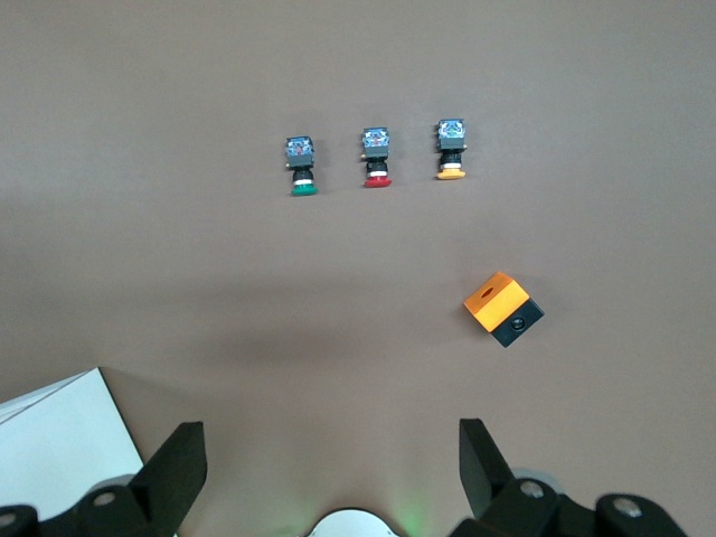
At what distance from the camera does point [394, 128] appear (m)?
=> 0.618 metres, roughly.
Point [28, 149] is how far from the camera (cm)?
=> Point [28, 149] sits about 63.9 centimetres away.
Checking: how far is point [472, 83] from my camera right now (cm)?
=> Roughly 60.4 centimetres.
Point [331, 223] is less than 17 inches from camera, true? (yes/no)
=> No.
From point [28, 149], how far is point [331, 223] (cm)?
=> My estimate is 46.5 centimetres.
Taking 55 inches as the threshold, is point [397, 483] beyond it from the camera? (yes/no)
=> No.
